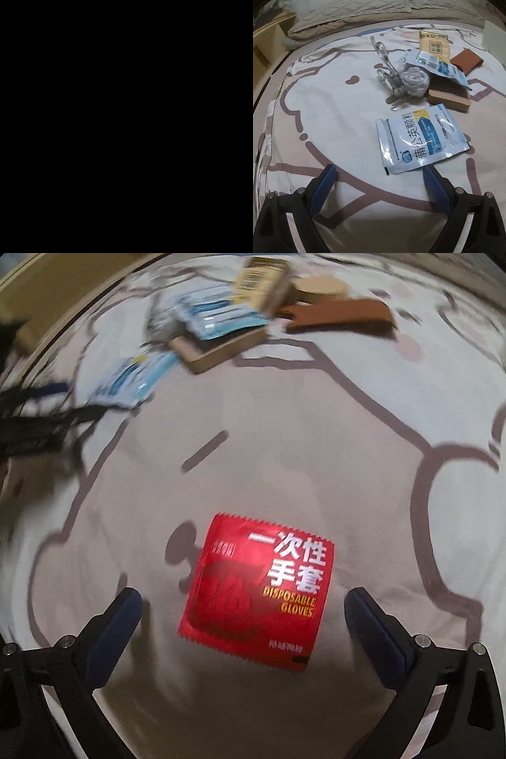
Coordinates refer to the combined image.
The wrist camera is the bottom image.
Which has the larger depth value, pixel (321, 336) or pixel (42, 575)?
Pixel (321, 336) is farther.
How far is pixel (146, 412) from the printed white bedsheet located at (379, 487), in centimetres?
About 16.2 cm, straight-line.
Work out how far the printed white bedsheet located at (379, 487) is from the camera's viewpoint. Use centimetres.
Looks like 11.1 cm.
